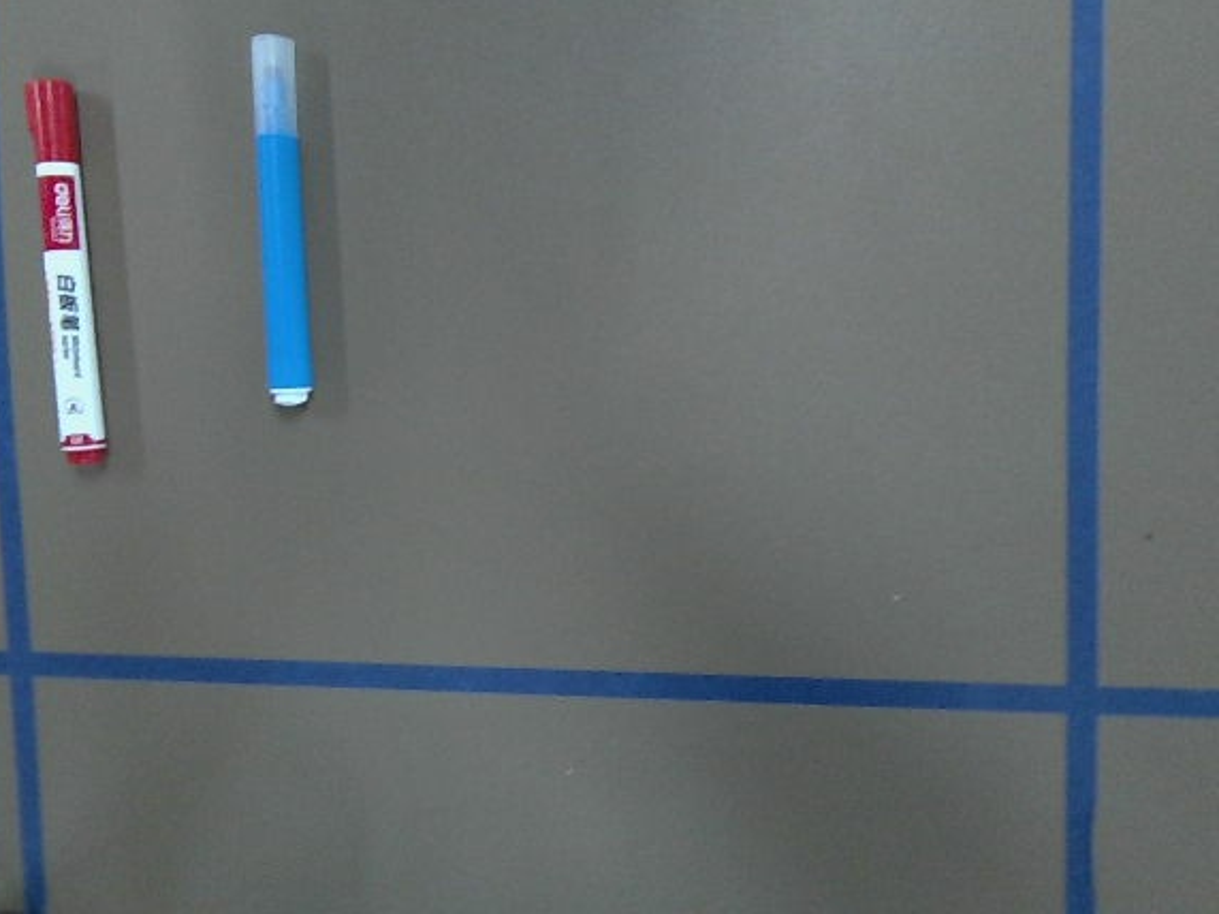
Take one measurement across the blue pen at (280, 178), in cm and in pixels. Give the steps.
Real span ~ 13.3 cm
Opposite edges: (273, 34), (292, 405)
Span in the image = sqrt((292 - 273)**2 + (405 - 34)**2) = 371 px
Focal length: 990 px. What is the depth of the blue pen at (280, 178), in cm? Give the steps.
Distance from the camera = focal length * real span / span in the image = 990 * 13.3 / 371 = 35.5 cm
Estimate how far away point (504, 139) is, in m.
0.354
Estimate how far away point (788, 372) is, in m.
0.345
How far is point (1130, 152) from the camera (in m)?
0.326
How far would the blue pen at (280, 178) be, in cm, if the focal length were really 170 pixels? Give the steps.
Distance from the camera = focal length * real span / span in the image = 170 * 13.3 / 371 = 6.1 cm
